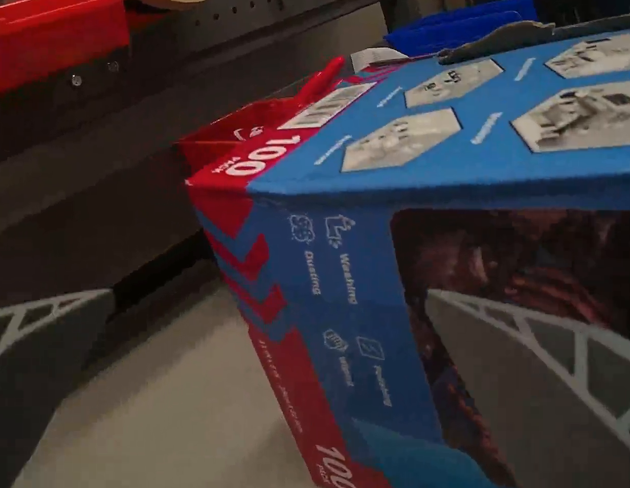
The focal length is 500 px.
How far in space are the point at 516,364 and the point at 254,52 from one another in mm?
490

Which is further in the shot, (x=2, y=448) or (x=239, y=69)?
(x=239, y=69)

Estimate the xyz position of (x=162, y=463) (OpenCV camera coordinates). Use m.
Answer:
(-0.095, 0.143, 0.320)

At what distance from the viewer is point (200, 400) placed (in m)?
0.36

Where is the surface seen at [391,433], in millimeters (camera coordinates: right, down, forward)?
(31, 76, 206)

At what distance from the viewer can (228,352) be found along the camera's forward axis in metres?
0.41

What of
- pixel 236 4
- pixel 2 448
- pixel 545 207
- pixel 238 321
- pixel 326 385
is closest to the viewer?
pixel 2 448

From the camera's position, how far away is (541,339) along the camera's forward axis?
8.8 centimetres

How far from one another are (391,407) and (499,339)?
0.12 meters

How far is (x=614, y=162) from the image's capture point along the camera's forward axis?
0.11 metres

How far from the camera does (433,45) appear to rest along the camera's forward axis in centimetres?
56.9

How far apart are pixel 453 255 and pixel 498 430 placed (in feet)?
0.19

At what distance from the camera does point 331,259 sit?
17.1 centimetres

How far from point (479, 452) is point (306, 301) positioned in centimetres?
8.1

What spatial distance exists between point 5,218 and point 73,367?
318mm

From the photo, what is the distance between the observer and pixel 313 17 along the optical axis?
0.55 meters

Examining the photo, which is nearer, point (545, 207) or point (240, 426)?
point (545, 207)

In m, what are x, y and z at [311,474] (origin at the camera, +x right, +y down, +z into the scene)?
(-0.001, 0.121, 0.267)

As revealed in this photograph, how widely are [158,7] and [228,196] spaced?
0.21 metres

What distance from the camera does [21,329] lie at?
0.08 meters

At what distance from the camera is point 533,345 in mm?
82

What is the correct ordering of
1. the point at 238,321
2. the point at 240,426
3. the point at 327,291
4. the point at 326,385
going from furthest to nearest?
the point at 238,321, the point at 240,426, the point at 326,385, the point at 327,291

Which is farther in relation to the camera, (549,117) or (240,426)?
(240,426)
